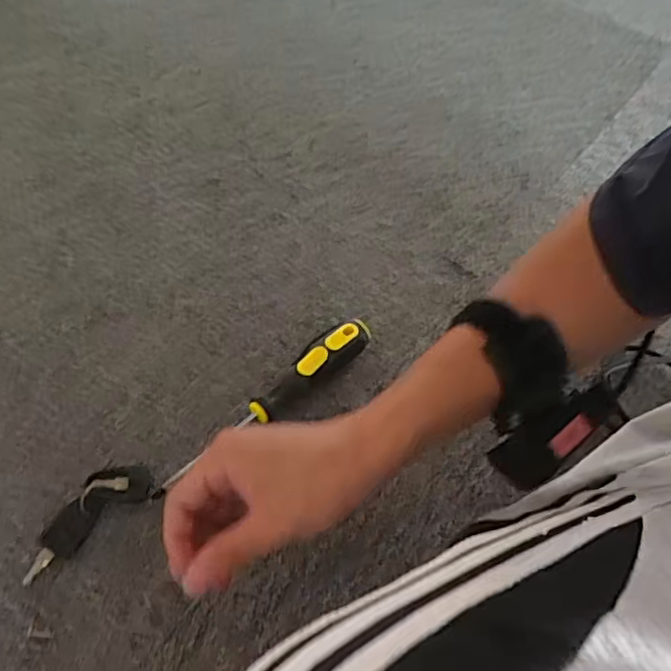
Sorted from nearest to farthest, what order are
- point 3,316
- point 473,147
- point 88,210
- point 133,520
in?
point 133,520, point 3,316, point 88,210, point 473,147

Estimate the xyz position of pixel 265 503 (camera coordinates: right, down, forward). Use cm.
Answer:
(-3.5, 8.4, 28.6)

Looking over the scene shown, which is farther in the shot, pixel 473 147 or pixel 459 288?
pixel 473 147

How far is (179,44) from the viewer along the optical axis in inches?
27.34

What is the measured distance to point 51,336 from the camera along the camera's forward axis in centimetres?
45.0

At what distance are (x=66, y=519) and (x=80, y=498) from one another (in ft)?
0.05

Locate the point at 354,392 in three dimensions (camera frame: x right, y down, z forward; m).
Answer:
(0.013, 0.045, 0.457)

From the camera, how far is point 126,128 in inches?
23.67

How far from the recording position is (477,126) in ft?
2.21

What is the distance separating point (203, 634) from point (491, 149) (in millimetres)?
540

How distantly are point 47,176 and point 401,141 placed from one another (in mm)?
353

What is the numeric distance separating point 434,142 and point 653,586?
52.7cm

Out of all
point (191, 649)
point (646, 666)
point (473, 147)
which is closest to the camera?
point (646, 666)

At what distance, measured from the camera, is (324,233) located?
55.6 centimetres

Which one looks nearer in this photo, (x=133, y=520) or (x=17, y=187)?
(x=133, y=520)

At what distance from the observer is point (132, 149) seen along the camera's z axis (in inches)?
22.99

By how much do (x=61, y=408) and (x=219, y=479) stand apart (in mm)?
188

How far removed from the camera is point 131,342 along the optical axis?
0.46 m

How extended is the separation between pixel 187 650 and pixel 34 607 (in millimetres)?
99

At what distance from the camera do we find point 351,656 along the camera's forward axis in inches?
6.44

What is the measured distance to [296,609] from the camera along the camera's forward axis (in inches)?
14.17

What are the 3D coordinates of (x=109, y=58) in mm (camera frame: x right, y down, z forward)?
(-248, -296, 657)

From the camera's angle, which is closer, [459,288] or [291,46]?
[459,288]
